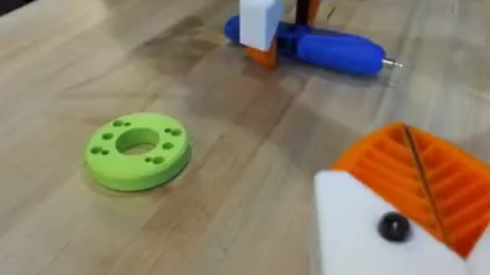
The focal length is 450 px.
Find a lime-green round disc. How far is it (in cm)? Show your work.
Location: (128, 168)
Edge pixels: (85, 152), (189, 152)
Apparent span = 189 − 85 = 104 px
Physical span ≈ 8.8 cm
Depth = focal length × physical span / apparent span = 450 × 8.8 / 104 = 38.1 cm
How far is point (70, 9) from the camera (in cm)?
66.2
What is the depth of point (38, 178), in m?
0.390
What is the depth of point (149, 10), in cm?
66.8
